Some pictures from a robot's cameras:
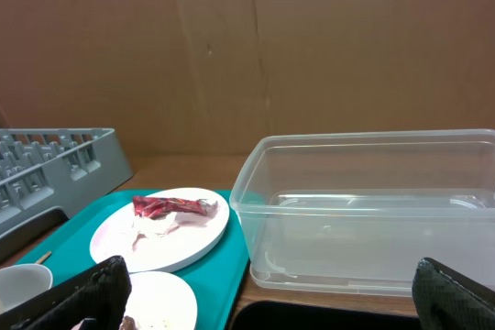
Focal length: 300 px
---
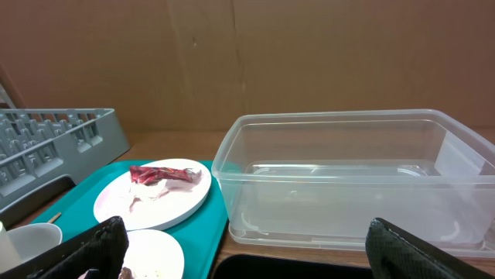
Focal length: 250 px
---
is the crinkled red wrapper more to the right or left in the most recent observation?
left
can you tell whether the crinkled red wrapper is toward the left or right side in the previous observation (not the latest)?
left
